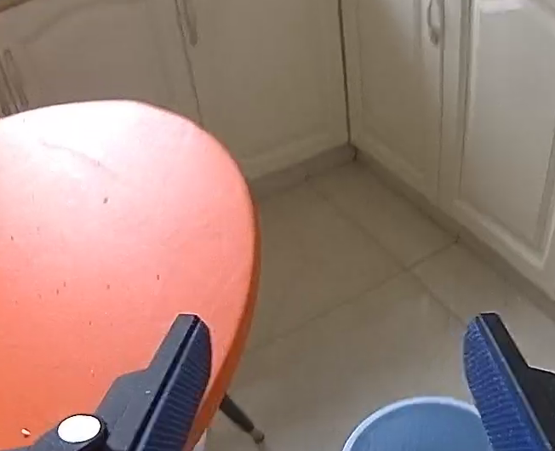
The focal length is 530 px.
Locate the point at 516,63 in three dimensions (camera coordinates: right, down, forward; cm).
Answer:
(43.7, -29.7, 86.1)

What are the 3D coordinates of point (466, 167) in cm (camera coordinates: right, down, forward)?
(43.5, -13.2, 114.7)

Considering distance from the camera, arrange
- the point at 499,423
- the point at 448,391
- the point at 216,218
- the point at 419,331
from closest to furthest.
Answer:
the point at 499,423 < the point at 216,218 < the point at 448,391 < the point at 419,331

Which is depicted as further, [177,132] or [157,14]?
[157,14]

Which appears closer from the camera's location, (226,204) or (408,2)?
(226,204)

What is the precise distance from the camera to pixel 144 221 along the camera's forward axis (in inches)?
15.96

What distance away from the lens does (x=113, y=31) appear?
1129 mm

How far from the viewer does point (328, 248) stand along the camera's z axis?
1399mm

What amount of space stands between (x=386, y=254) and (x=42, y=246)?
106.1 centimetres

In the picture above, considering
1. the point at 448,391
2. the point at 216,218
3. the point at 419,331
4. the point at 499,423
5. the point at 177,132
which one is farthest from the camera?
the point at 419,331

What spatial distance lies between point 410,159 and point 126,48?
787 millimetres

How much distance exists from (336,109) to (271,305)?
0.630 metres

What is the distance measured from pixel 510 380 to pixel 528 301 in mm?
1191

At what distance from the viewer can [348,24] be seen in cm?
134.8

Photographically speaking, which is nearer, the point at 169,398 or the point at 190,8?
the point at 169,398

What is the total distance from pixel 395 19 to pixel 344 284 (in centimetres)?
66.0

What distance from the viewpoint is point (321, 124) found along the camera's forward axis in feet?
5.060

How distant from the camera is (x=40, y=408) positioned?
28.1cm

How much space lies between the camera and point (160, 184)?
44.0cm

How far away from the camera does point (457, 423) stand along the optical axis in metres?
0.731

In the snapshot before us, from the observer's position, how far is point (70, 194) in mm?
454

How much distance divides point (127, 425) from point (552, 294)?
1140 millimetres

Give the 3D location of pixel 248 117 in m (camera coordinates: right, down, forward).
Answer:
(-0.081, -0.297, 1.421)
